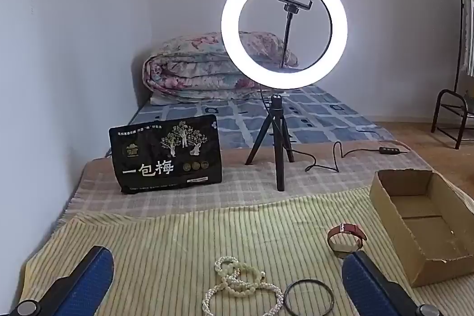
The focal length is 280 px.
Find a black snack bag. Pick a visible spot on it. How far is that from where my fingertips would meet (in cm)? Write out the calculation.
Where the fingertips would meet: at (224, 244), depth ≈ 13.1 cm
Black snack bag: at (172, 153), depth ≈ 58.6 cm
Forward = object depth - fingertip depth = 58.6 - 13.1 = 45.5 cm
Right of the fingertips ≈ -11.1 cm
Down from the fingertips ≈ -7.5 cm
Straight-line distance = sqrt(forward^2 + right^2 + down^2) = sqrt(45.5^2 + (-11.1)^2 + (-7.5)^2) = 47.4 cm
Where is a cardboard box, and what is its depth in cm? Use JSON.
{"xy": [440, 240], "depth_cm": 39.1}
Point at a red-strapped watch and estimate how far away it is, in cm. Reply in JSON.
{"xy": [347, 228], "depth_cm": 39.0}
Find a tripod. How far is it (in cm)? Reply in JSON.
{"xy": [275, 114], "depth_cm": 59.0}
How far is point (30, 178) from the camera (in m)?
0.425
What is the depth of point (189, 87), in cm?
125.0
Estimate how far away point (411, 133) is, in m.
1.724
